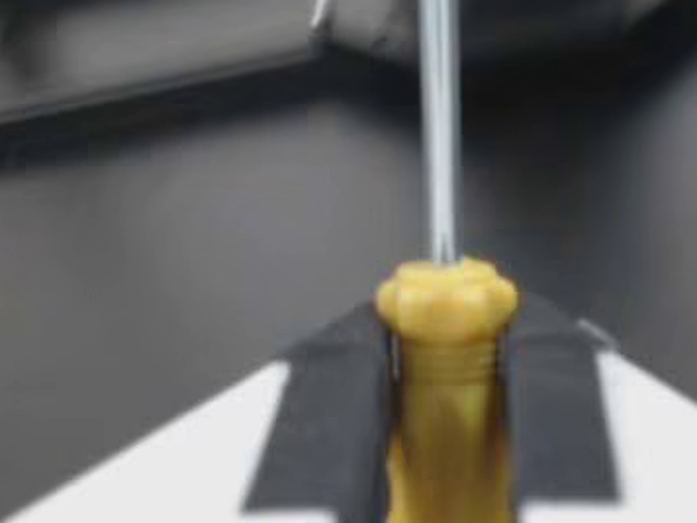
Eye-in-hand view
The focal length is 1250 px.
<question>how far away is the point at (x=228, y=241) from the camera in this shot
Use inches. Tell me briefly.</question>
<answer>The point at (x=228, y=241) is at a depth of 20.3 in.</answer>
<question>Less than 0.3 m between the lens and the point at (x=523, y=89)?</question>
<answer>nope</answer>
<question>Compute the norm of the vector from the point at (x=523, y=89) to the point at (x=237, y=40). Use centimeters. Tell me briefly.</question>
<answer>The distance separating the point at (x=523, y=89) and the point at (x=237, y=40) is roughly 17.6 cm.</answer>
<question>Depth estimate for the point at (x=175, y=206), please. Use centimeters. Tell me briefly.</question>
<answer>The camera sees the point at (x=175, y=206) at a depth of 54.8 cm.</answer>
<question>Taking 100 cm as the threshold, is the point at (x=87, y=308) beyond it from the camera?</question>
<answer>nope</answer>
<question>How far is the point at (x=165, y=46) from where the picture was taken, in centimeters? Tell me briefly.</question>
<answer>The distance from the camera to the point at (x=165, y=46) is 68.1 cm.</answer>
